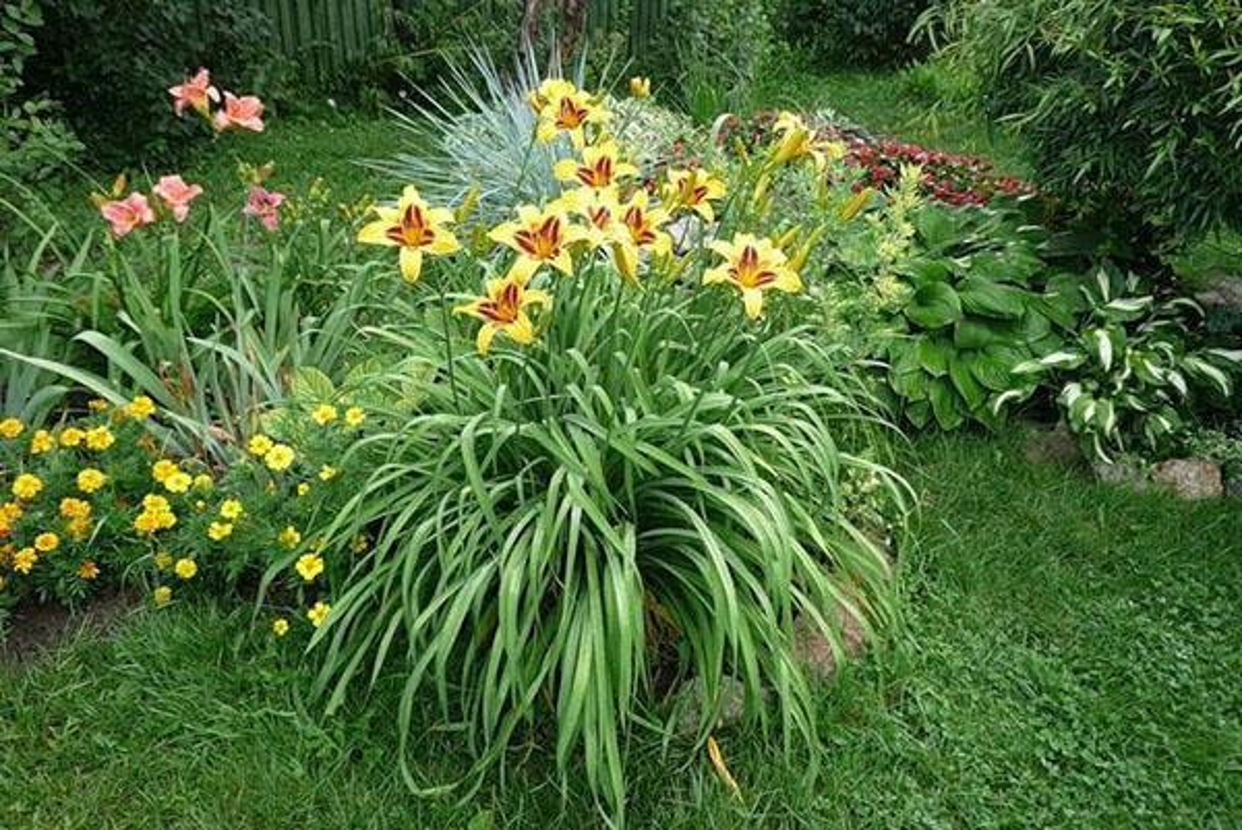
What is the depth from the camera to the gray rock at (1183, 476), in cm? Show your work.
Opposite edges: (1151, 478), (1222, 473)
Actual size across the view ≈ 21.1 cm
Apparent size = √((1222 - 1151)² + (478 - 473)²) = 71 px
Focal length ≈ 1100 px
Depth = focal length × actual size / apparent size = 1100 × 21.1 / 71 = 326.9 cm
